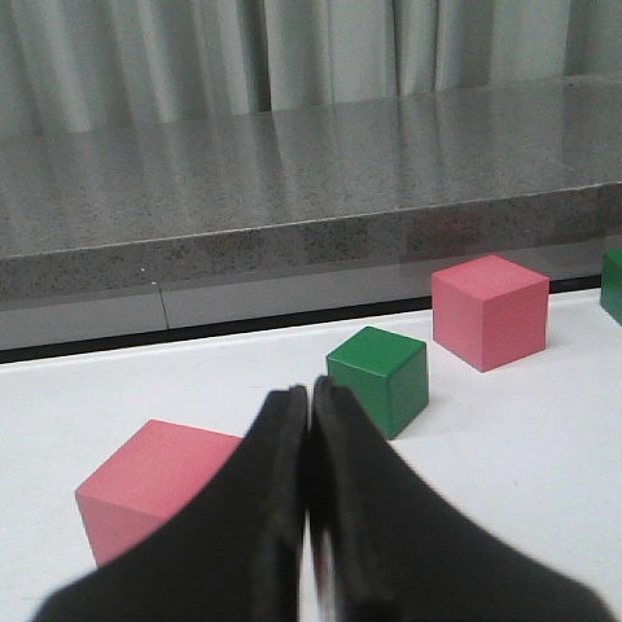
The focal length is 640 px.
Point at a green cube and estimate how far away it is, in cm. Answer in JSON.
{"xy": [382, 366], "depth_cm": 39.9}
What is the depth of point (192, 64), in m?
1.104
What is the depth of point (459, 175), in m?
0.595
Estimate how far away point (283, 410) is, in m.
0.104
